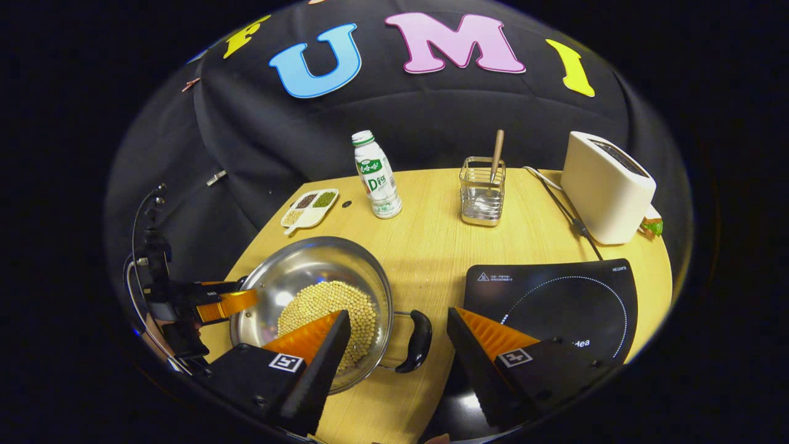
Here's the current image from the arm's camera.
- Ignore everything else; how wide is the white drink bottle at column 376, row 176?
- around 6.0 centimeters
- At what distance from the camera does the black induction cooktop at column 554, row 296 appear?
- around 16.3 centimeters
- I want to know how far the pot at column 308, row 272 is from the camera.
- around 31.1 centimeters
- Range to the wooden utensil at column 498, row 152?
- around 31.7 centimeters
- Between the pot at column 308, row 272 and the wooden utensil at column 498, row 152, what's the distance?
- around 42.6 centimeters
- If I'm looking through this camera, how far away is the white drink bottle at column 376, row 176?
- around 35.9 centimeters
